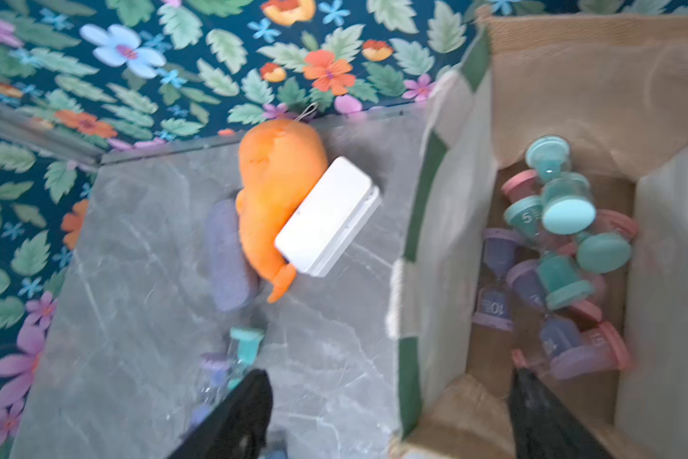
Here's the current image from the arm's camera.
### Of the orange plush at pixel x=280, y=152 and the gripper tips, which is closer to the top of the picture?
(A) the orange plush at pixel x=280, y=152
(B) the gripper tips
A

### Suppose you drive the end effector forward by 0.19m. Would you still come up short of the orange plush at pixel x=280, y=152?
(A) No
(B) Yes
B

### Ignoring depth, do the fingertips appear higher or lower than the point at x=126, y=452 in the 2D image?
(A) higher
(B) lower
A

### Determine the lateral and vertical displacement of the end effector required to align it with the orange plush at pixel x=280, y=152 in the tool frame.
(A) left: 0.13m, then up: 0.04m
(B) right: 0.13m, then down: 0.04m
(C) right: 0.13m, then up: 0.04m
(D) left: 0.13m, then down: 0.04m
D

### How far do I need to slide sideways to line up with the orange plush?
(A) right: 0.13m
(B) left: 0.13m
B

